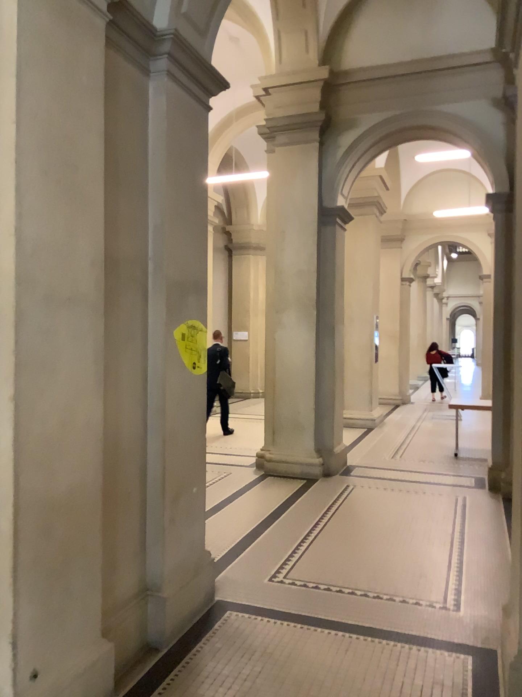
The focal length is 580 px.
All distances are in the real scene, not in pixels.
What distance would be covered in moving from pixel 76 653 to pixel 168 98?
273 centimetres

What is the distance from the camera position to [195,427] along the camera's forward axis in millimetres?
3461

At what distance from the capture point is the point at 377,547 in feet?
14.5

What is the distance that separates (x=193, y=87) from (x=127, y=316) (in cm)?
141

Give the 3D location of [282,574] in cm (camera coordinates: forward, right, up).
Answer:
(396, 16, -160)

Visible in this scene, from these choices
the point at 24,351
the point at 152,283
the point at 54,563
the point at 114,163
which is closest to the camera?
the point at 24,351

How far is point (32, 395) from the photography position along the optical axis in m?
2.12

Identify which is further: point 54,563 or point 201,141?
point 201,141

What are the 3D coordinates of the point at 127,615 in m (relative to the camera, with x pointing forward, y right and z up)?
(2.92, -0.67, -1.39)

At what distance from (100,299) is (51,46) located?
1029 millimetres

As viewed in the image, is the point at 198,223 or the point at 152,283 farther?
the point at 198,223

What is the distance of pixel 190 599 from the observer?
333 centimetres

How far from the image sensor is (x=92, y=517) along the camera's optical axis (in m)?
2.52

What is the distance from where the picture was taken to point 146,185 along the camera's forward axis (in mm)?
3086

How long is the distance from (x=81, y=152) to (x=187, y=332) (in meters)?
1.24

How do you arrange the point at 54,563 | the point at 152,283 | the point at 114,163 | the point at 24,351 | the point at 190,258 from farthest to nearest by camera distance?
the point at 190,258, the point at 152,283, the point at 114,163, the point at 54,563, the point at 24,351

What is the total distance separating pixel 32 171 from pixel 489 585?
362 cm

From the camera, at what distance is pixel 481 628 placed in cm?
326

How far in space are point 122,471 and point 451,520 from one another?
322cm

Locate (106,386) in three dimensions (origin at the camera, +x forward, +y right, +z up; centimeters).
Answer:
(270, -72, -21)

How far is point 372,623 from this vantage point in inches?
129

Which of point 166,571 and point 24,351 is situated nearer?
point 24,351

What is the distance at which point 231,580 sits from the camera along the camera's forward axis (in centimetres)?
386
